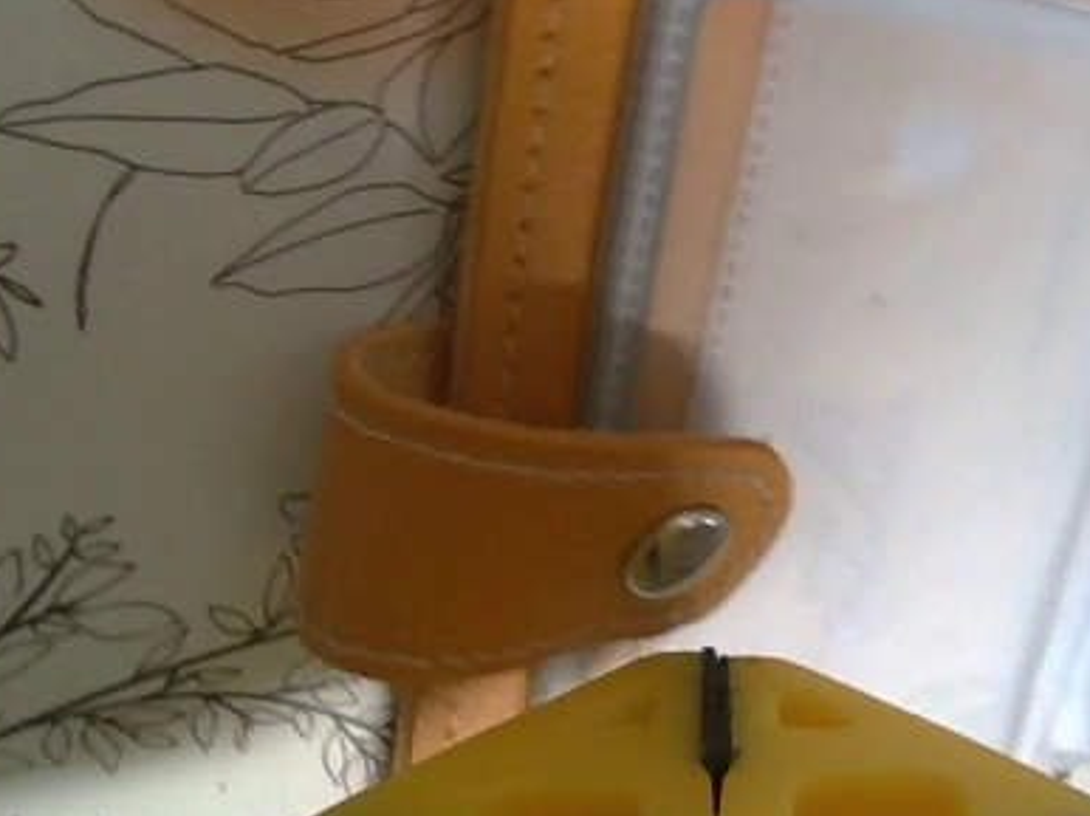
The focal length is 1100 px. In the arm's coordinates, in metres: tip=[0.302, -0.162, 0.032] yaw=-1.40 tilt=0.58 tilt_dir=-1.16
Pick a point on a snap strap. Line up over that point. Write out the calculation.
Snap strap: pixel (554, 520)
Going straight down, the gripper lands at: (606, 604)
Gap right in the picture ≈ -0.012 m
Gap up in the picture ≈ 0.020 m
Picture right, in the arm's axes = (cos(yaw), sin(yaw)) = (cos(-1.40), sin(-1.40)) = (0.170, -0.985)
Picture up, in the arm's axes = (-sin(yaw), cos(yaw)) = (0.985, 0.170)
Move = gap right · picture right + gap up · picture up = -0.012 · (0.170, -0.985) + 0.020 · (0.985, 0.170) = (0.018, 0.015) m
New position = tip + move = (0.302, -0.162) + (0.018, 0.015) = (0.320, -0.147) m
Length of the move = √(0.018² + 0.015²) = 0.023 m
Lined up before the move (within 0.02 m)? 0.023 ≥ 0.02, so no
